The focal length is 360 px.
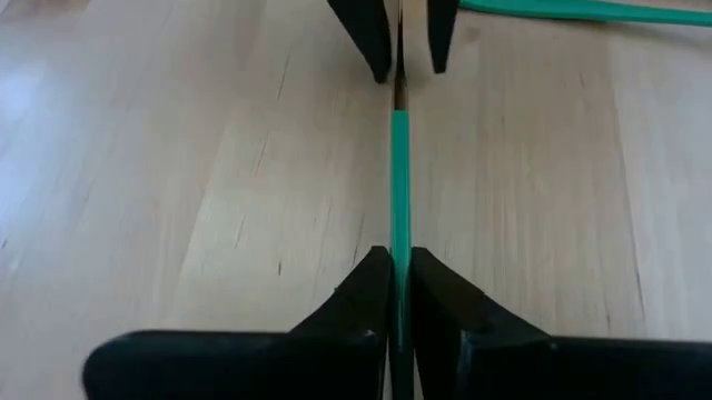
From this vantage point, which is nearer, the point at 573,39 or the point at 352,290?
the point at 352,290

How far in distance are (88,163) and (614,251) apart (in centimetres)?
17.8

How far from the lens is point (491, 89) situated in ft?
0.393

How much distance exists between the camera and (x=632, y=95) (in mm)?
115

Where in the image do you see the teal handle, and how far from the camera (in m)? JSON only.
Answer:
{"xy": [402, 240], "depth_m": 0.098}

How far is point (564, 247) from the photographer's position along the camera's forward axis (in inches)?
3.82

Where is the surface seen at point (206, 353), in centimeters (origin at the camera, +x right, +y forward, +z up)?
(-1.5, 3.5, -1.5)

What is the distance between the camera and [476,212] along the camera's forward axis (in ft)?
0.340

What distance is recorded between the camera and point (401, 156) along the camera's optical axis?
104 mm

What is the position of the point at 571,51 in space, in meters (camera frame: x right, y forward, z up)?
(0.073, 0.124, 0.053)

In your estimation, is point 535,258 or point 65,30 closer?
point 535,258

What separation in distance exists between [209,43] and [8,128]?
0.297 ft

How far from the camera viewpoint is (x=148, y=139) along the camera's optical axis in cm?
13.6

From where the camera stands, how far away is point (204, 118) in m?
0.136

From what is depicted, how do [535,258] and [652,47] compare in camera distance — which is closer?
[535,258]

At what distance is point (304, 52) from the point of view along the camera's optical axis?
0.462 ft

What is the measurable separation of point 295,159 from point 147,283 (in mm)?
62

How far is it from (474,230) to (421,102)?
48 mm
